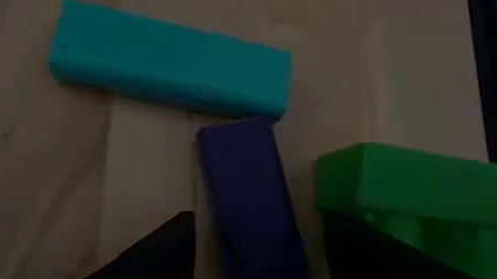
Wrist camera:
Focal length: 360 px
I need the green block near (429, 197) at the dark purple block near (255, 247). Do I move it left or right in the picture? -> left
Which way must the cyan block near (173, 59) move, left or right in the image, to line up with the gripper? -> right
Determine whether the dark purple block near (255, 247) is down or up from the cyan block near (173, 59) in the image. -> down
